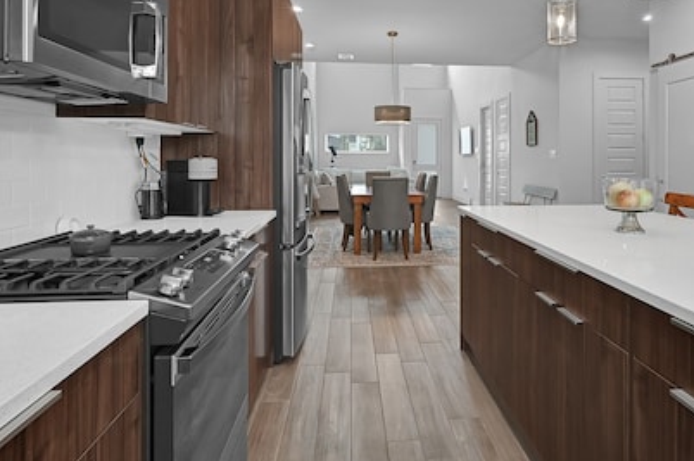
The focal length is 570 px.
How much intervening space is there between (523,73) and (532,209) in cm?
640

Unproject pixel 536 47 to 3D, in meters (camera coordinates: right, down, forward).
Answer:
(2.67, -2.58, 7.65)

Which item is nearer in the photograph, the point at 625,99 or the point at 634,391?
the point at 634,391

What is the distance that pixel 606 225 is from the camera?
7.66 feet

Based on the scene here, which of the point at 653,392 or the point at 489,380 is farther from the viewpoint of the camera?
the point at 489,380

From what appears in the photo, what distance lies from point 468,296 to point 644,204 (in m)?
1.36

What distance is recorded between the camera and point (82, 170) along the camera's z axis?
227 centimetres

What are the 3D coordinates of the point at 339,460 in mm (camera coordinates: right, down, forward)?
(-21, 886, 2281)

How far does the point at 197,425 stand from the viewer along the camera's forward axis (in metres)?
1.48

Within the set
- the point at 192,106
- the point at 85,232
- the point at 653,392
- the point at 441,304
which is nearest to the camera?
the point at 653,392

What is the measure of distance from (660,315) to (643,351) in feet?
0.39

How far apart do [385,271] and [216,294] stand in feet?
14.1

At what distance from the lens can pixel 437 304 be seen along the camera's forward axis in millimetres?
4493

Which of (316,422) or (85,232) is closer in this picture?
(85,232)

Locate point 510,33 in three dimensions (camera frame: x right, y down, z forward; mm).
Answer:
(2028, -2444, 6753)

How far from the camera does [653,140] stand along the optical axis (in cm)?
501

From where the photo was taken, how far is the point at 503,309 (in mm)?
2460

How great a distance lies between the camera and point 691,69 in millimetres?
4360

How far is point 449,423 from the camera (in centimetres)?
253

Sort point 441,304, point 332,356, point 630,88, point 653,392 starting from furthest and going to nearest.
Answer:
point 630,88 → point 441,304 → point 332,356 → point 653,392

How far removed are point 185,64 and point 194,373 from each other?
1.45 m

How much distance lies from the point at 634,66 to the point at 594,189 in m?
1.74

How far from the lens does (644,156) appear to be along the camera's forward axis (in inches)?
282
